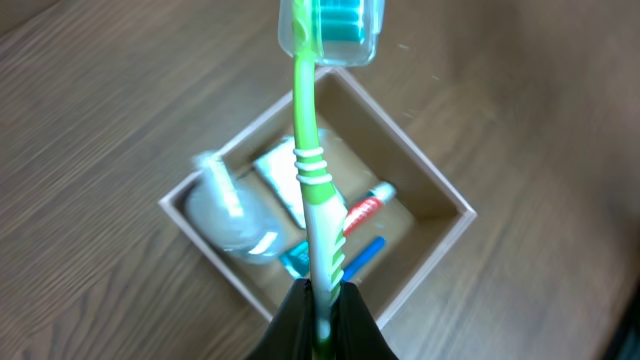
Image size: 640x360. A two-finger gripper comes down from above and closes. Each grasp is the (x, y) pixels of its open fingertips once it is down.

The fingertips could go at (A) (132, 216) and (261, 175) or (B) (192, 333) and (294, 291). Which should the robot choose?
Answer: A

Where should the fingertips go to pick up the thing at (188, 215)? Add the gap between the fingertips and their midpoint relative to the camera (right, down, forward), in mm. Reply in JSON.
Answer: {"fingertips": [[178, 236], [273, 176]], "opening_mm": 74, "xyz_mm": [-63, 16, 221]}

